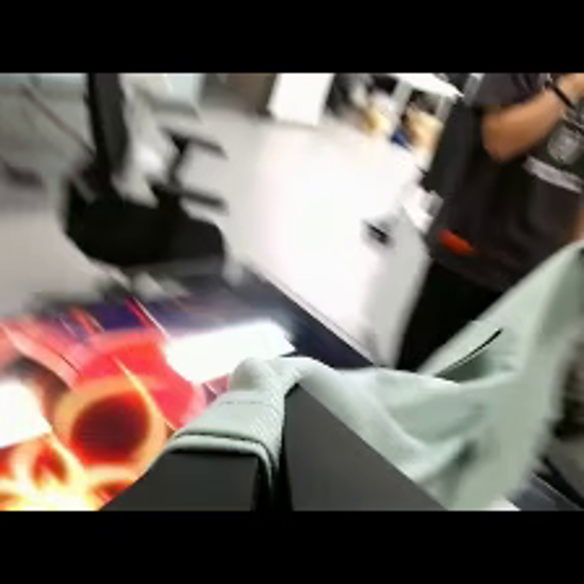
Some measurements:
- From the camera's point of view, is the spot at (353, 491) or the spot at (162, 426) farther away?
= spot at (162, 426)
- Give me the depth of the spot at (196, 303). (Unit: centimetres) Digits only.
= 135.5
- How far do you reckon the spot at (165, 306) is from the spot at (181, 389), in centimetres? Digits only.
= 26.6
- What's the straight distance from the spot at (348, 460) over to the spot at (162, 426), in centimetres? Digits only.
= 91.0
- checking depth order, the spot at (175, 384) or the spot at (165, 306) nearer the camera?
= spot at (175, 384)
